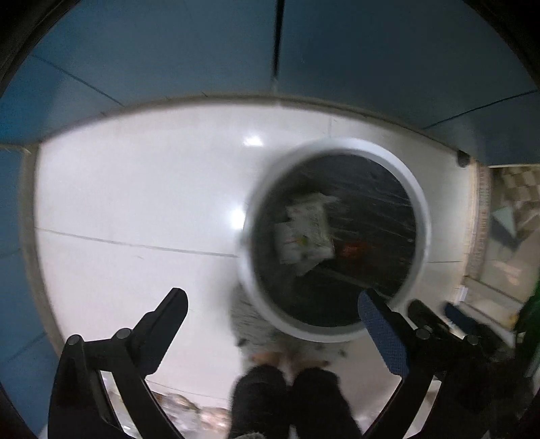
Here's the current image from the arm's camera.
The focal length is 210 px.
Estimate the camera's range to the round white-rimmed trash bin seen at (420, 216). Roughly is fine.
21cm
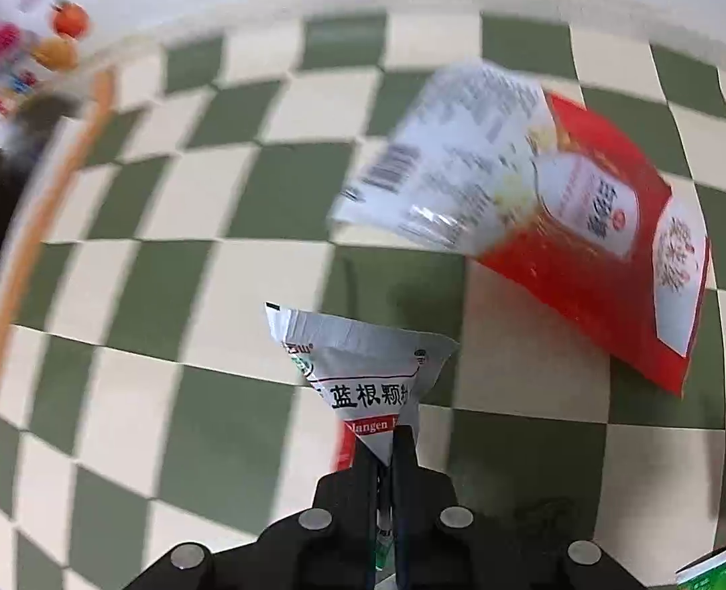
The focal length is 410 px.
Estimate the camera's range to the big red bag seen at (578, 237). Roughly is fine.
19cm
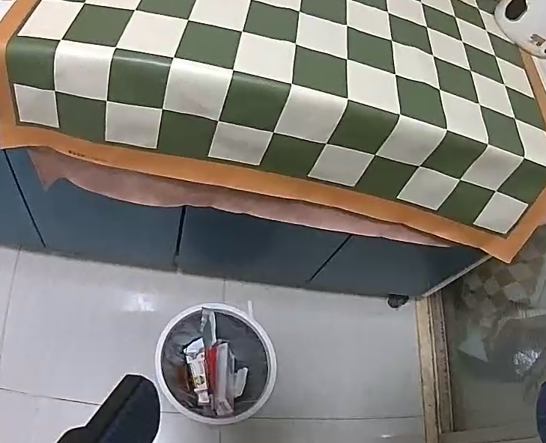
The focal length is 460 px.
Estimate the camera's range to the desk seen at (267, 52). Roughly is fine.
56cm
